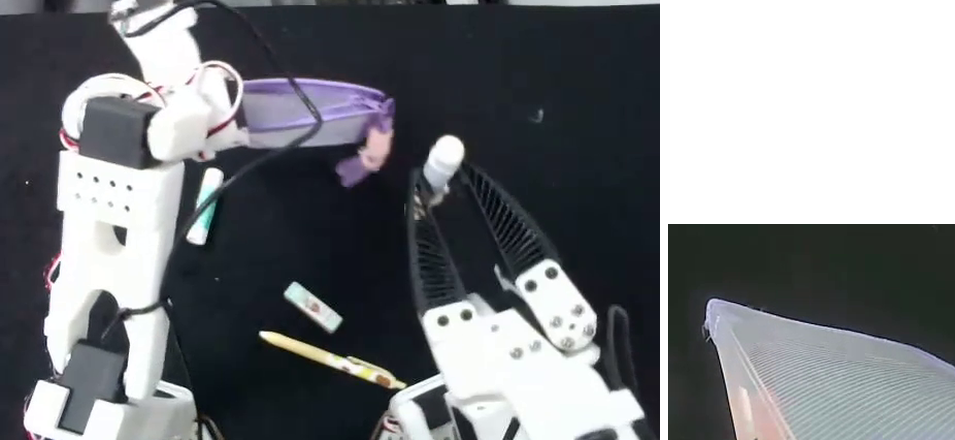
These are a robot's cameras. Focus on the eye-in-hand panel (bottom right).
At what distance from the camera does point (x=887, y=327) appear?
Depth: 0.361 meters.

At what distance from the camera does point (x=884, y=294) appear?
Depth: 0.367 meters.

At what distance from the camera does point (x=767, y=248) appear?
Depth: 0.350 meters.

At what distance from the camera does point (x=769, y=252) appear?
Depth: 0.350 meters.

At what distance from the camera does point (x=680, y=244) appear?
Depth: 0.335 meters.

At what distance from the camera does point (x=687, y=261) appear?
Depth: 0.334 meters.

